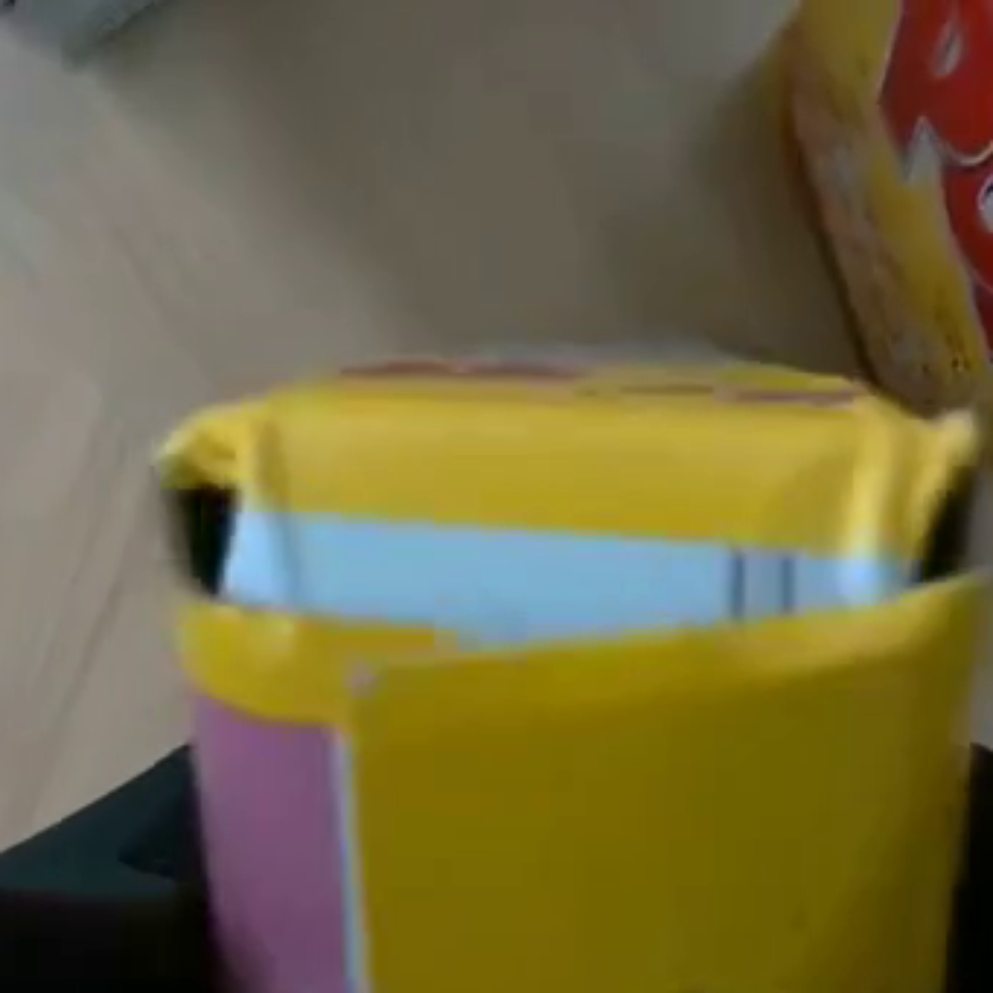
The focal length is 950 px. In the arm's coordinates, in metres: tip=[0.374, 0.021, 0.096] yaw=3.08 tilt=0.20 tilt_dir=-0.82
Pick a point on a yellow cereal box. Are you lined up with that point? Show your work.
Yellow cereal box: pixel (580, 784)
Spot straight below the gripper: (573, 696)
Offset right in the image ≈ 0.003 m
Offset up in the image ≈ 0.015 m (measured in the arm's xy plane; from this camera angle, the point appears below the landing spot)
Image right, in the arm's axes = (cos(yaw), sin(yaw)) = (cos(3.08), sin(3.08)) = (-0.998, 0.062)
Image up, in the arm's axes = (-sin(yaw), cos(yaw)) = (-0.062, -0.998)
Move = offset right * image right + offset up * image up = 0.003 * (-0.998, 0.062) + 0.015 * (-0.062, -0.998) = (-0.004, -0.015) m
Target = tip + move = (0.374, 0.021) + (-0.004, -0.015) = (0.370, 0.006) m
Distance to move = sqrt((-0.004)^2 + (-0.015)^2) = 0.016 m
Lined up (within 0.02 m)? 0.016 < 0.02, so yes
